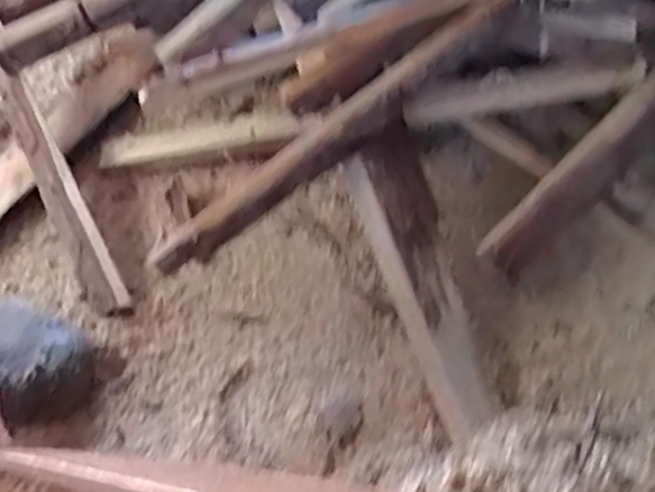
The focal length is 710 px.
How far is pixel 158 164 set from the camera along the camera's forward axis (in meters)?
0.68

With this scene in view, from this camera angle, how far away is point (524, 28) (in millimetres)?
586

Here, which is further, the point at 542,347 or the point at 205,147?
the point at 205,147

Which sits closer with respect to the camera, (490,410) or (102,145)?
(490,410)

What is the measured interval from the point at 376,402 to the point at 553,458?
0.407 ft

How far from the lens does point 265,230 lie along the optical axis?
628 mm

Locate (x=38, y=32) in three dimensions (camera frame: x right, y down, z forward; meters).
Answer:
(-0.269, -0.200, 0.665)

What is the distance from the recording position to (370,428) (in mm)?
492

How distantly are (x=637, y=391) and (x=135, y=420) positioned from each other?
1.201ft

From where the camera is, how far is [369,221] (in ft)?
1.80

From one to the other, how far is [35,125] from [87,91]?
0.13 meters

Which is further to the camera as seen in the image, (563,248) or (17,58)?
(17,58)

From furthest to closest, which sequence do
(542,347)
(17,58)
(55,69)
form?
(55,69) > (17,58) > (542,347)

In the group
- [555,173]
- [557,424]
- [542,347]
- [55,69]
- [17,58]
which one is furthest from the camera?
[55,69]

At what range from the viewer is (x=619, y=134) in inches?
23.18

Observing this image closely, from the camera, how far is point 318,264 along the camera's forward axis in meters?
0.61

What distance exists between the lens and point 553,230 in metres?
0.59

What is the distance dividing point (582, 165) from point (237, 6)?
318 millimetres

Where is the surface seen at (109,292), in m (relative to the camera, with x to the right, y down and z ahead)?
(-0.179, 0.038, 0.586)

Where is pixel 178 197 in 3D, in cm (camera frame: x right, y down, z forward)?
(-13.4, -4.4, 64.2)

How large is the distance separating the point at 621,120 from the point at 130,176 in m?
0.44

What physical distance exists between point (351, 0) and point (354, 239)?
19.7 cm

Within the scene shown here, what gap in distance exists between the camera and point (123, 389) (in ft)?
1.79
